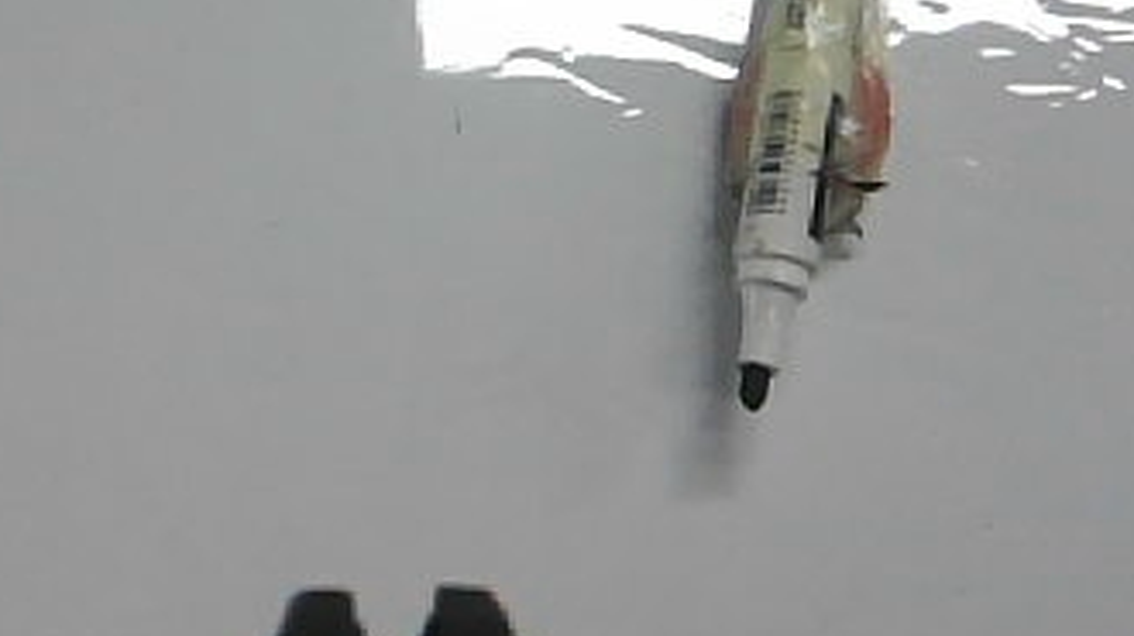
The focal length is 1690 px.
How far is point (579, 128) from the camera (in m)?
0.326
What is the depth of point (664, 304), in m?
0.313
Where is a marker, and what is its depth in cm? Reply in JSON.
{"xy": [812, 118], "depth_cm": 29.8}
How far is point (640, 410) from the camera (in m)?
0.306
